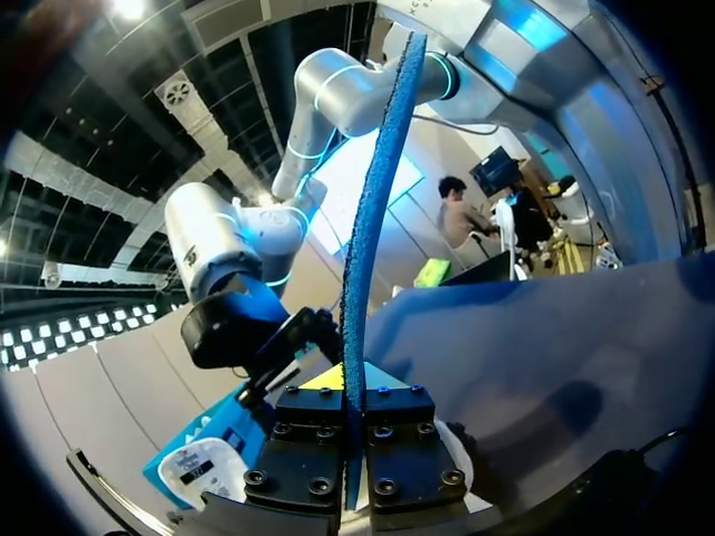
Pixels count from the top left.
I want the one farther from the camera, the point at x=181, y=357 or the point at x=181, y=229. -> point at x=181, y=357
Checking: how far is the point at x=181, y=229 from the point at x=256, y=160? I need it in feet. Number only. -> 18
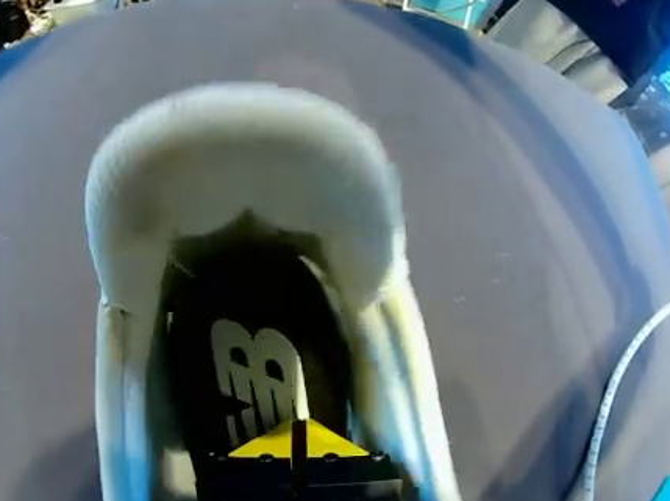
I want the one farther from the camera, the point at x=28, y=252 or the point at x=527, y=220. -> point at x=527, y=220
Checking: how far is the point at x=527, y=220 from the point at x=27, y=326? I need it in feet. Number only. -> 1
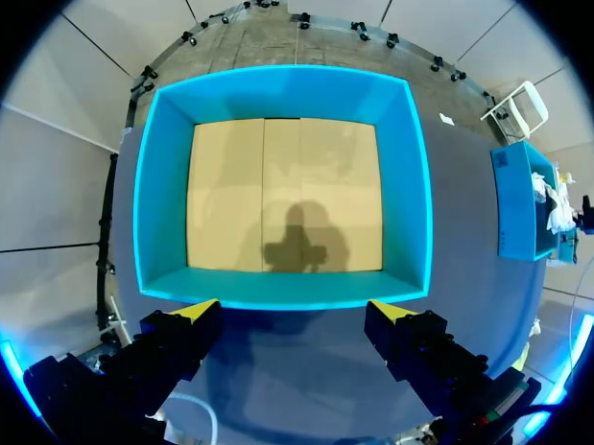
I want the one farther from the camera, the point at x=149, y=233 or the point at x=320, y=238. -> point at x=320, y=238
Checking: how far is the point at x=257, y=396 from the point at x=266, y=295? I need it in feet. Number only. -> 1
